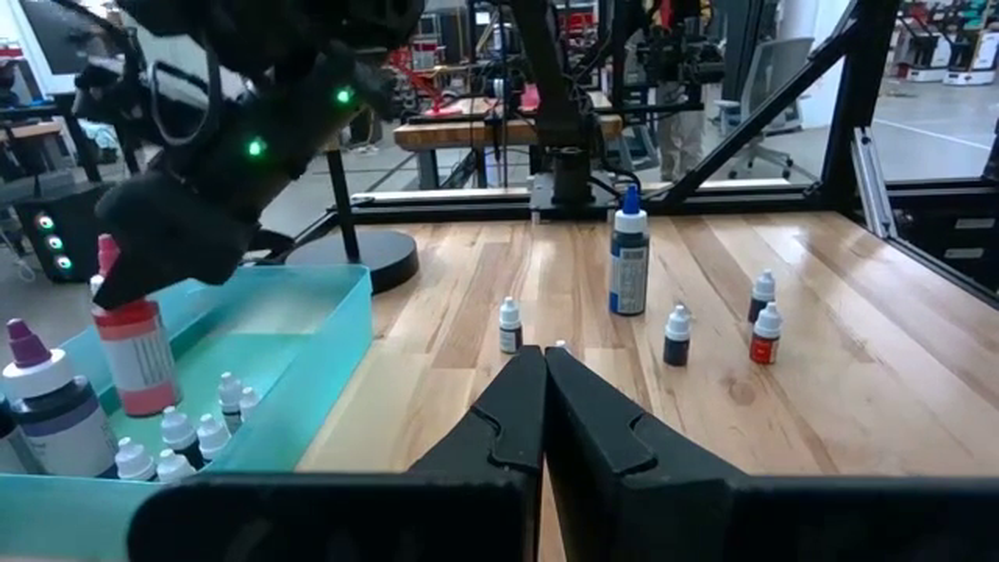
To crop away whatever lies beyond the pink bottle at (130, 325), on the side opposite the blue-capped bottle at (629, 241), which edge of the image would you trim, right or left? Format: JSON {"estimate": "left"}
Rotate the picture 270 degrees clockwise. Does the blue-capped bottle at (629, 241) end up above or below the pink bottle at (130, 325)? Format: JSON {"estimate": "above"}
